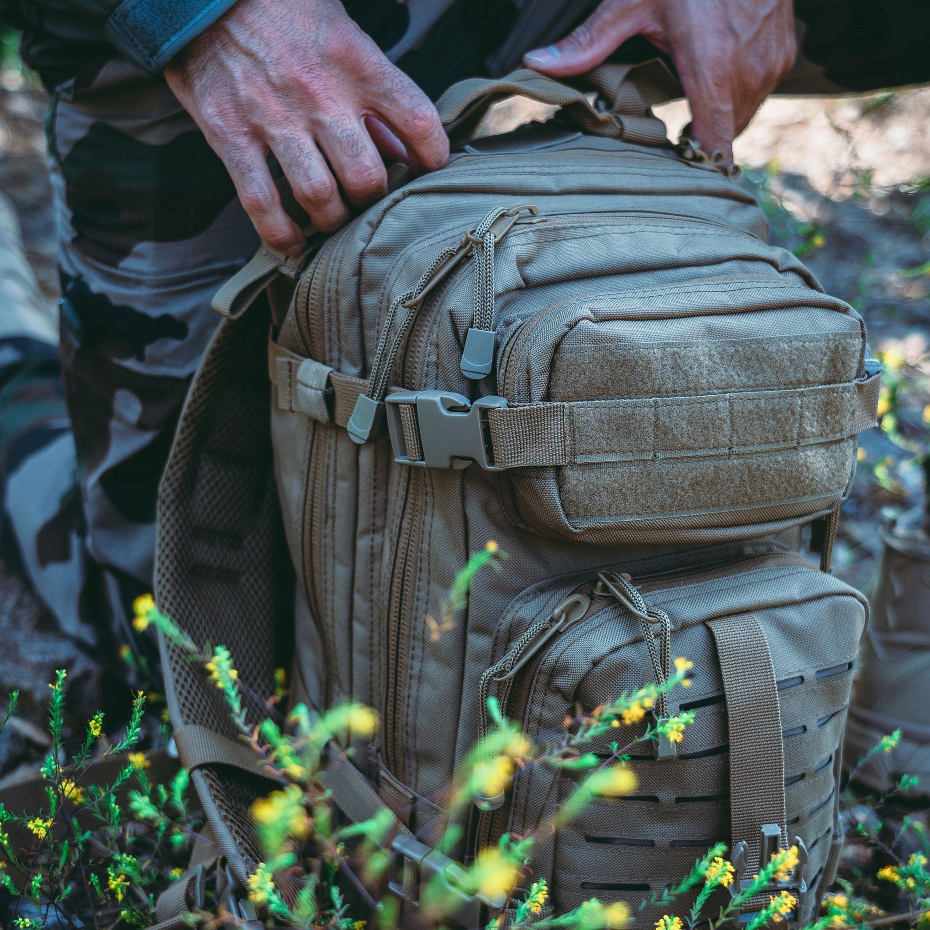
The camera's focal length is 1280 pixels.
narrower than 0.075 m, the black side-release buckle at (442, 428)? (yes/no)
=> yes
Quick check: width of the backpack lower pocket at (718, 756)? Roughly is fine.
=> approximately 0.20 m
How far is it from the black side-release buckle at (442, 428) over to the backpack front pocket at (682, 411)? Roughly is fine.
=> approximately 0.10 m
